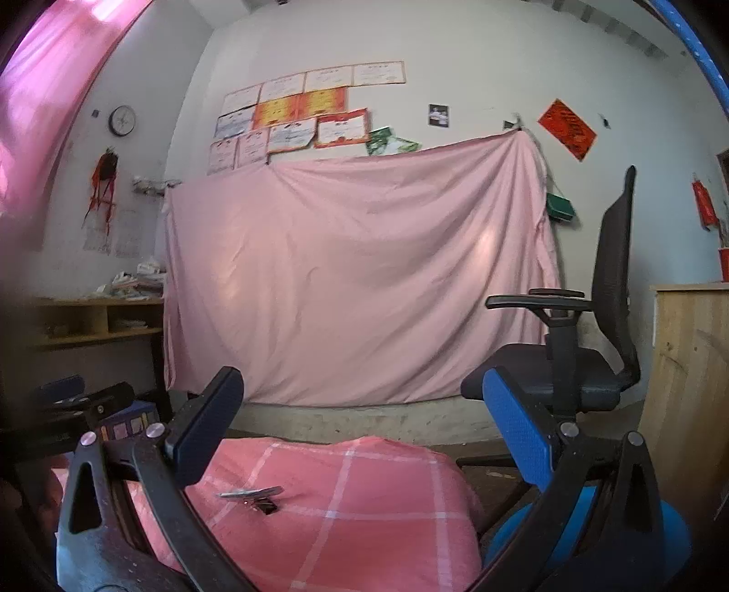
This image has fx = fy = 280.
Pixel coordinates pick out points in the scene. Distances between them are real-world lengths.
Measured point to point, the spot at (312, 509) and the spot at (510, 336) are 104.1 cm apart.
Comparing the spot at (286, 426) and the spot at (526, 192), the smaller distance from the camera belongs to the spot at (526, 192).
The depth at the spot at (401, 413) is 113.3 cm.
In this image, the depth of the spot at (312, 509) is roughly 21.1 cm.
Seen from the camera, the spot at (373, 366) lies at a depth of 111.3 cm.
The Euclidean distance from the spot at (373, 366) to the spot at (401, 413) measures 26.2 cm.
